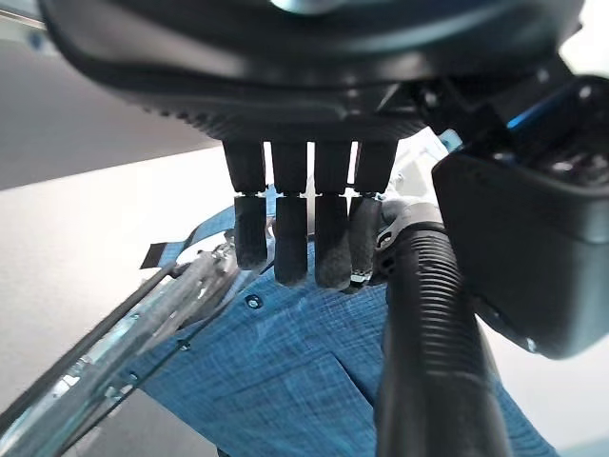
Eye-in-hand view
Need depth of the point at (130, 317) from the camera. Give it in centimetres. Leave out the unit.
Answer: 15.4
Report the point-to-point distance between the point at (88, 342) and the point at (165, 374). Give it in centimetres. Leave out the unit.
Answer: 4.8
At what distance from the camera does the point at (14, 404) appear (centimetres)? Leave out the unit.
Answer: 12.4
Tell me if the point at (88, 342) is nearer to the camera than 6 centimeters. (Y/N)
Answer: N
How far away does the point at (438, 183) sit from the point where this was shot (centimetres)? Leave out the unit.
Answer: 6.6
How far is the point at (165, 374) from where the picture was taken (centimetres)? Leave out the unit.
Answer: 17.6
